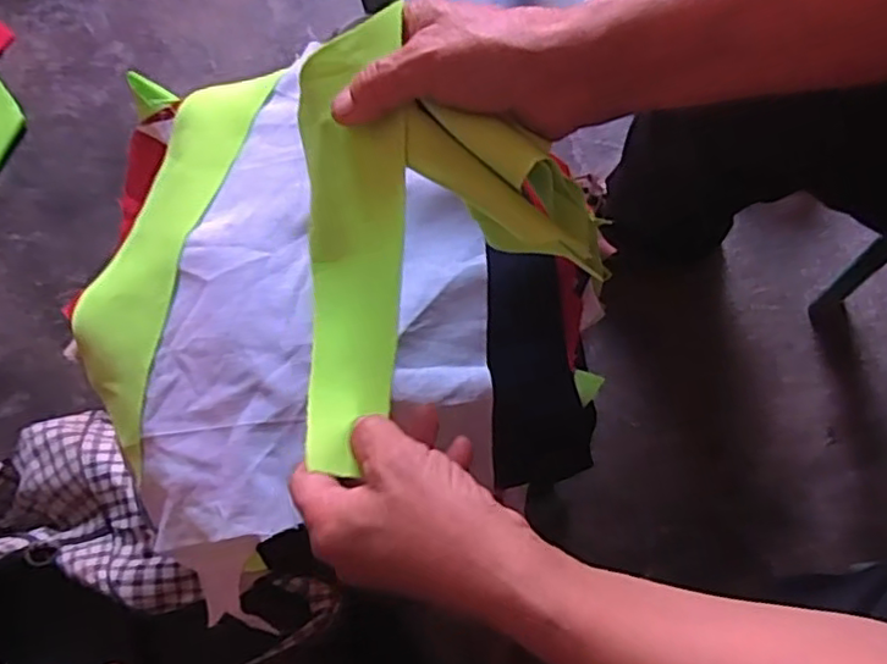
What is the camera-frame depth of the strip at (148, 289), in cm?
47.6
